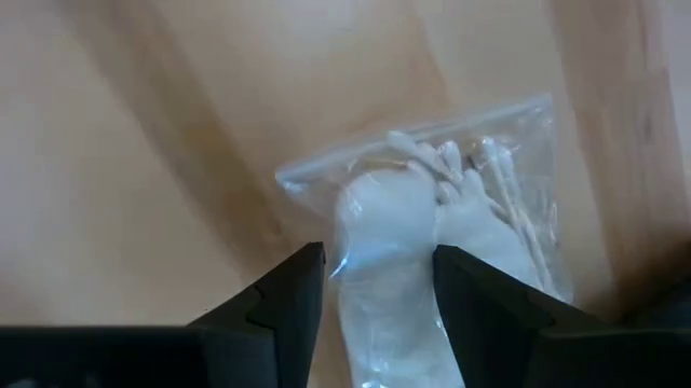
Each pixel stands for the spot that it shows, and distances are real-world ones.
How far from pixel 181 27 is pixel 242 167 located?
0.135 ft

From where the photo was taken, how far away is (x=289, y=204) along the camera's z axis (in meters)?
0.112

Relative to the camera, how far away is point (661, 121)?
0.136 m

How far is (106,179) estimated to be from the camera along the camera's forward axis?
0.099 m

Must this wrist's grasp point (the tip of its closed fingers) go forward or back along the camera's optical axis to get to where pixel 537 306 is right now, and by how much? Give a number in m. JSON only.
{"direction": "back", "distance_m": 0.044}

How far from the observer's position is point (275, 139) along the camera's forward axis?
0.106m

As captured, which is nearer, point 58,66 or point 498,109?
point 58,66

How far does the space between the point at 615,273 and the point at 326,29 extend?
156 mm

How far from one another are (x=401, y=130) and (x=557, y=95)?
0.060 m

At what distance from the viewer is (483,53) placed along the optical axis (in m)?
0.113

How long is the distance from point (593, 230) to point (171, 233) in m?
0.159

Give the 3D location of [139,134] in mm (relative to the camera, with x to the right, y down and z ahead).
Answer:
(-58, -17, 98)

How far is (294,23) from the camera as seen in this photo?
3.91 inches

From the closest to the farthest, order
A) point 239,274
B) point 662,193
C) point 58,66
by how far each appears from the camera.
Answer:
point 58,66 → point 239,274 → point 662,193

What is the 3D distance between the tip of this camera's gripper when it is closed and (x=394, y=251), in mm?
6

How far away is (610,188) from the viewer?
13.9 cm

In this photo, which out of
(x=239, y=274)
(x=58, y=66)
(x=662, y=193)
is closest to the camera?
(x=58, y=66)

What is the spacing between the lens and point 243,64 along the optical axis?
0.325 ft

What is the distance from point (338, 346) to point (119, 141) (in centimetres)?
9.9

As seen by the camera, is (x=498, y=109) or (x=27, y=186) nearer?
(x=27, y=186)

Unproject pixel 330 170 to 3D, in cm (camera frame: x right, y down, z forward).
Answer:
(-0.4, -0.8, 11.0)

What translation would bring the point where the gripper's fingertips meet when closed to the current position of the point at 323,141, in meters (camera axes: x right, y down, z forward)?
(-0.017, -0.035, 0.000)

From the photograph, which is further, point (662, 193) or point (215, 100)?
point (662, 193)

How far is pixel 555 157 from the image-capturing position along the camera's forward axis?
0.130 m

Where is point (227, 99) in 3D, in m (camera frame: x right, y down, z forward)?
(-0.034, -0.028, 0.100)

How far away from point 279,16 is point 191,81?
0.031 m

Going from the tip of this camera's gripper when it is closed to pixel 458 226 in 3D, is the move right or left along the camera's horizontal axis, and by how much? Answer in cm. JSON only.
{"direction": "right", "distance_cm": 2.5}
